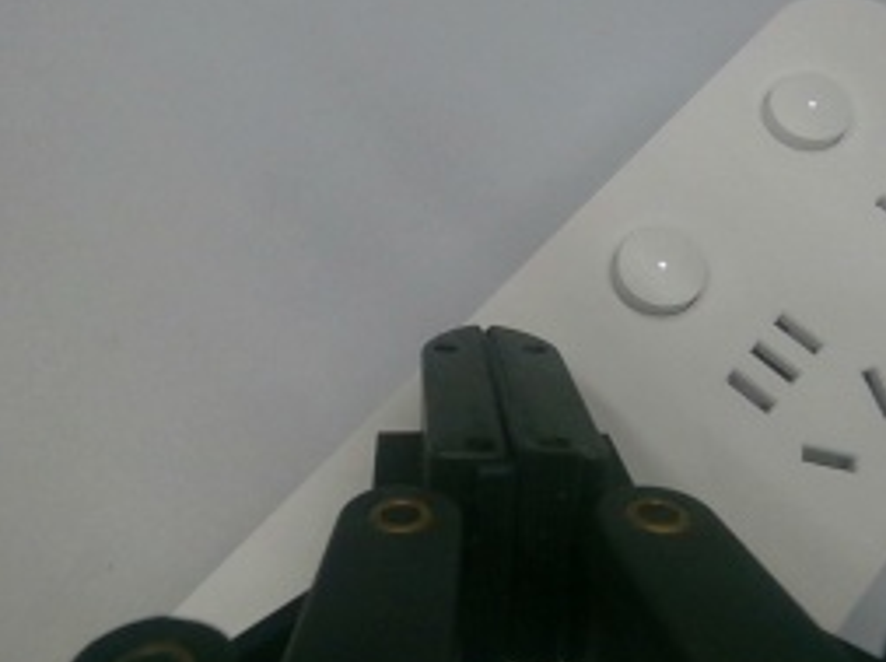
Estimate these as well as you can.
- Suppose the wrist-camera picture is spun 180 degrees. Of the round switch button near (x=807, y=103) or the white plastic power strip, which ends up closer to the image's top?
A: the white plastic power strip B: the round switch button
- A
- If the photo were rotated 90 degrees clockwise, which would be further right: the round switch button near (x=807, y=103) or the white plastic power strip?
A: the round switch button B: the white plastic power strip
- A
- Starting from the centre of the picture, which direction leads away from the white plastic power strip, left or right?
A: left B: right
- A
